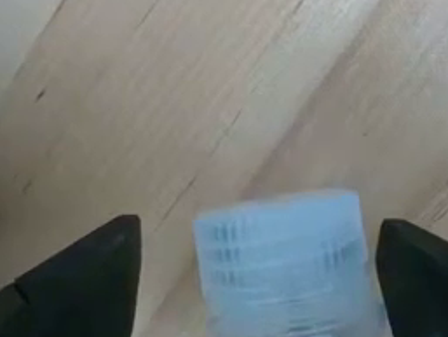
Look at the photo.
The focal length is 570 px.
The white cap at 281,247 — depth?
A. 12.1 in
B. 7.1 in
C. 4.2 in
C.
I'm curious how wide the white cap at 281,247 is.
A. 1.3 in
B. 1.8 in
A.
